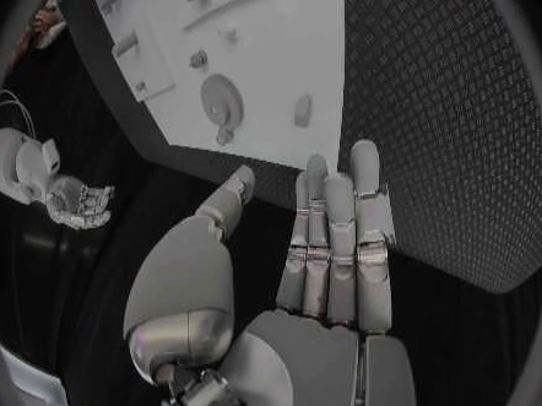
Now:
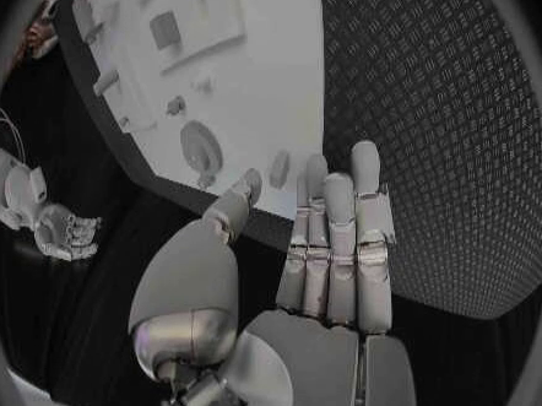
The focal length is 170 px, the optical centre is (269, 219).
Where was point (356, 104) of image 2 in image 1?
[374, 51]
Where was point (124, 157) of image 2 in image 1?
[135, 130]
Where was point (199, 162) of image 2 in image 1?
[219, 114]
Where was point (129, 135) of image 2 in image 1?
[143, 103]
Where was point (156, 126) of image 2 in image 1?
[174, 87]
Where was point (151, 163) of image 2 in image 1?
[164, 130]
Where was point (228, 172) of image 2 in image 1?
[247, 128]
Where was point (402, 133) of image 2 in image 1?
[416, 77]
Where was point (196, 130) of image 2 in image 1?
[218, 82]
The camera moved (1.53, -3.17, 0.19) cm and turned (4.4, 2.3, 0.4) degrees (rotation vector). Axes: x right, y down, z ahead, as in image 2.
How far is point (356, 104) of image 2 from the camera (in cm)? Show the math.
Match in image 1: (374, 51)
Lens distortion: too large to triangulate
Depth ≈ 9.5 cm
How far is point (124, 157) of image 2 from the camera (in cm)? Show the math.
Match in image 1: (135, 130)
Lens distortion: too large to triangulate
Depth ≈ 38.4 cm
